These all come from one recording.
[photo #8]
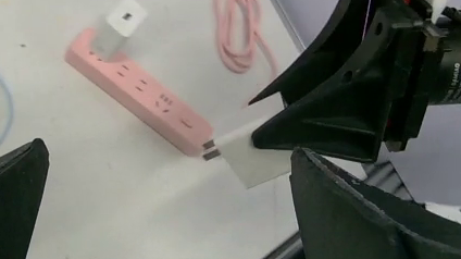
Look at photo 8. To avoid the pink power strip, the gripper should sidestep right.
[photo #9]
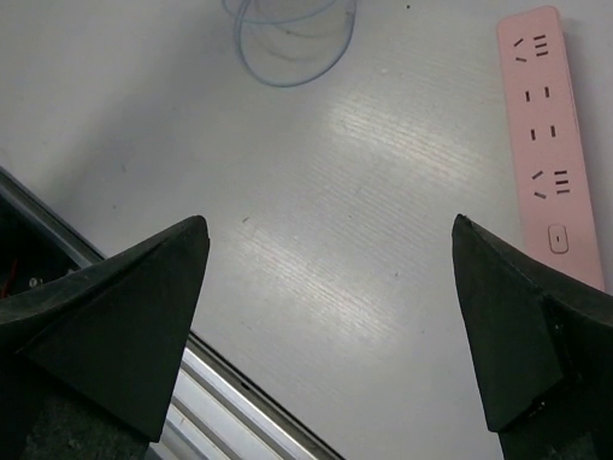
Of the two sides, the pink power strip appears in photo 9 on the right.
